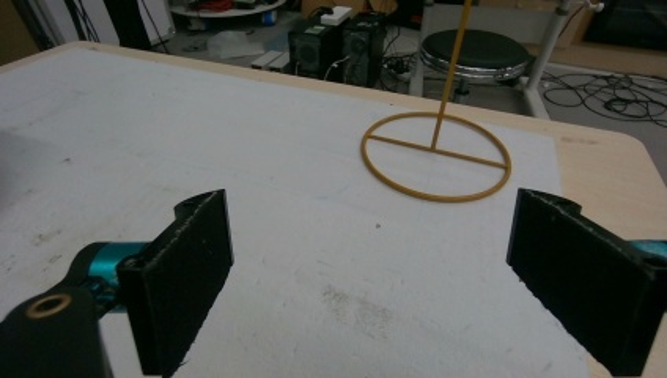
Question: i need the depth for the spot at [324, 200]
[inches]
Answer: The range from the camera to the spot at [324, 200] is 12.4 in.

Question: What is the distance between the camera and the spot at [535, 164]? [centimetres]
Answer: The spot at [535, 164] appears at a camera distance of 35.5 cm.

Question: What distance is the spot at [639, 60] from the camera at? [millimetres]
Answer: The range from the camera to the spot at [639, 60] is 1980 mm.

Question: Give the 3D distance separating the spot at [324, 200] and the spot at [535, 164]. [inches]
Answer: As the crow flies, the spot at [324, 200] to the spot at [535, 164] is 8.9 in.

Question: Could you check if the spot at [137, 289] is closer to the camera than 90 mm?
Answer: Yes

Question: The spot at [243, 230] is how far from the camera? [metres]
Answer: In this image, the depth of the spot at [243, 230] is roughly 0.288 m.

